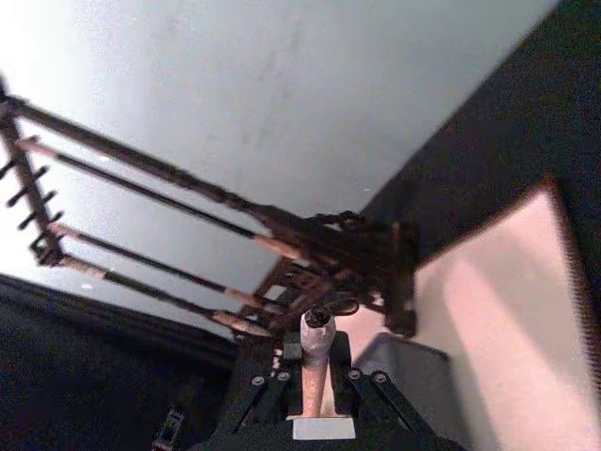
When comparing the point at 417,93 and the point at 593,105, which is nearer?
the point at 593,105

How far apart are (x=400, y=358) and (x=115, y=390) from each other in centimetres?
103.1

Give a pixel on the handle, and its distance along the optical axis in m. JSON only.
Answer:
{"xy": [317, 370], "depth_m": 0.155}

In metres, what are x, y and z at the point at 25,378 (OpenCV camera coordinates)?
(-0.703, 0.393, 0.945)

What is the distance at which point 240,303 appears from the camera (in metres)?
0.90

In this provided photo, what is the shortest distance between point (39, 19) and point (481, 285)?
18.58 inches

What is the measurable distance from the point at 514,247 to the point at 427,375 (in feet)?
0.30

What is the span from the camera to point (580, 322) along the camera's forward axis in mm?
163

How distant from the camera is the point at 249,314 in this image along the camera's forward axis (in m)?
0.45

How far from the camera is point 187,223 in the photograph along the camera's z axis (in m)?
0.64

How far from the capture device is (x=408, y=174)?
1.326ft

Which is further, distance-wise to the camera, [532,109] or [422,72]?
[422,72]

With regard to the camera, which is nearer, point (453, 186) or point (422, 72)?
point (453, 186)

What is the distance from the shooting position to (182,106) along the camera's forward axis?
1.404 ft

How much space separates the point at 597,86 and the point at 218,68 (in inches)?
12.40

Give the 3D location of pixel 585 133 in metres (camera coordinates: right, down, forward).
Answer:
(0.158, -0.051, 0.202)

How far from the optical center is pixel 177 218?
0.63 meters

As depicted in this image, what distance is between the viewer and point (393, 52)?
32.9 cm
